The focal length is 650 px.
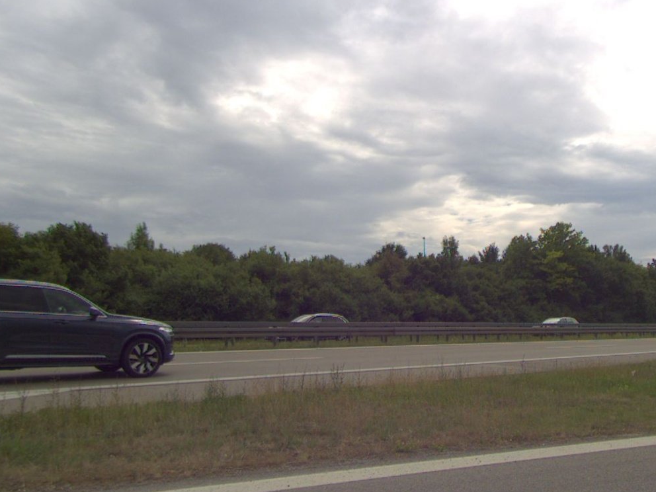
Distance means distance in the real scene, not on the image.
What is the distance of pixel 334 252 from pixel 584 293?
31266 mm

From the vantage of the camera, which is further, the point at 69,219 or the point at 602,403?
the point at 69,219

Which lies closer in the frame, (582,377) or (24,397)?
(24,397)

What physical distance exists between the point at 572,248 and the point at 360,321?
50.6 metres

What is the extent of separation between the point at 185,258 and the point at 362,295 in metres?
14.2

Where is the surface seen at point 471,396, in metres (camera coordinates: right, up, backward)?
(2.25, -2.26, -9.91)

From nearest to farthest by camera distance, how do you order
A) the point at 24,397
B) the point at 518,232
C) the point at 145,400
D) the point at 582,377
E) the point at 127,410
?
the point at 127,410, the point at 145,400, the point at 24,397, the point at 582,377, the point at 518,232

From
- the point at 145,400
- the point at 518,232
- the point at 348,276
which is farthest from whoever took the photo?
the point at 518,232

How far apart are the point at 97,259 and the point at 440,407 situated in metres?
35.9

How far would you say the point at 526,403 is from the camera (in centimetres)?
953

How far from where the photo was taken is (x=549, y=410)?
8.16 meters

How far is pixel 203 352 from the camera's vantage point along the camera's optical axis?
60.0 ft

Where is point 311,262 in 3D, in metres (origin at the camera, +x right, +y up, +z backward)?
(-1.40, -1.45, -58.41)

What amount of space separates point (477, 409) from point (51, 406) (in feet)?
17.4

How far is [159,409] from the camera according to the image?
8045 mm

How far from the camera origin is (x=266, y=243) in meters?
59.0

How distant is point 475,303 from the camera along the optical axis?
2400 inches

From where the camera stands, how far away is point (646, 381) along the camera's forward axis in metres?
11.7

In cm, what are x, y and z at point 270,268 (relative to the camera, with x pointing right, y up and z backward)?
(-466, -184, -5414)

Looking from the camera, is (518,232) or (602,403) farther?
(518,232)

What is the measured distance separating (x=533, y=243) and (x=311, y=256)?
1120 inches

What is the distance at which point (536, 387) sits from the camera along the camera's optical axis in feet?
36.4

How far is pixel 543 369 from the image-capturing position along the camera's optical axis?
13317 mm
